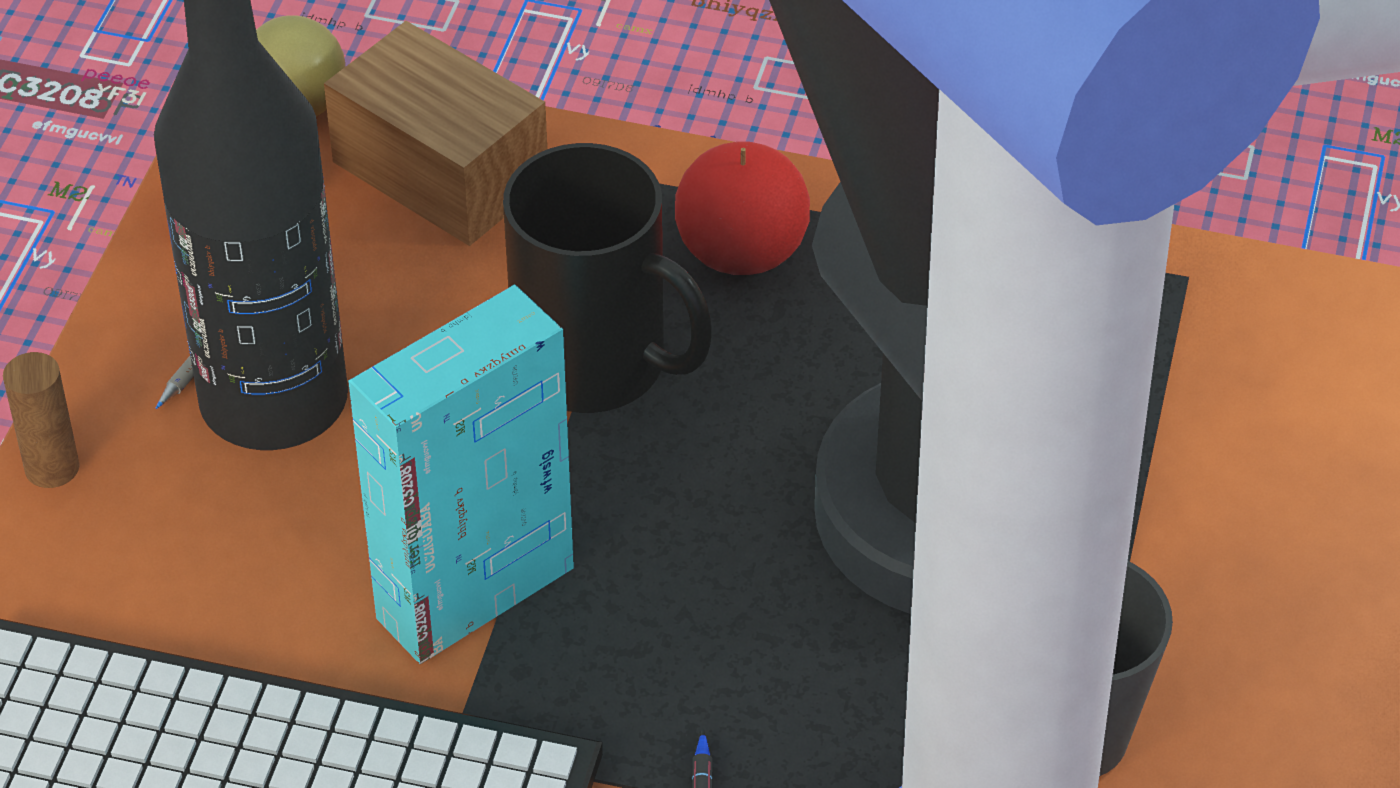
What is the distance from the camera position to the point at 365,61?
1.787m

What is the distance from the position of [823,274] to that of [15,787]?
1.434ft

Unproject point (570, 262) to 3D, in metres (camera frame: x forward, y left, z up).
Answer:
(1.615, 0.062, 0.063)

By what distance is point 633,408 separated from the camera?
169.9cm

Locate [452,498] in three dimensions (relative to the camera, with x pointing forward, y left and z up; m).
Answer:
(1.525, 0.112, -0.047)

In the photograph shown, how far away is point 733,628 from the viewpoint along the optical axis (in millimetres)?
1607

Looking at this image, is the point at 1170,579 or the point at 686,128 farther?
the point at 686,128

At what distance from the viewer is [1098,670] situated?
120.8cm

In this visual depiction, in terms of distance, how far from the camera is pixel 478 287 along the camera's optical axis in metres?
1.758

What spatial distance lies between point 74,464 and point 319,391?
0.127m

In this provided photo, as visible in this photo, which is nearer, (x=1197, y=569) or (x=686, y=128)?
(x=1197, y=569)

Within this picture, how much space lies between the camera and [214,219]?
1.562 m

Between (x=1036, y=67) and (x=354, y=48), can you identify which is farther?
(x=354, y=48)

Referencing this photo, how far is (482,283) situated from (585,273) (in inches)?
5.96

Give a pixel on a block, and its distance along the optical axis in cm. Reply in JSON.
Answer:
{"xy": [433, 129], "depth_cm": 175.3}

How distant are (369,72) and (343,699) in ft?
1.254

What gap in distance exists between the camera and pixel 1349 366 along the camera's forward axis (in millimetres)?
1722

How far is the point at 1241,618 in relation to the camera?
1.614 m

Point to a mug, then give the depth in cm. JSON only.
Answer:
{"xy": [602, 283], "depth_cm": 162.8}
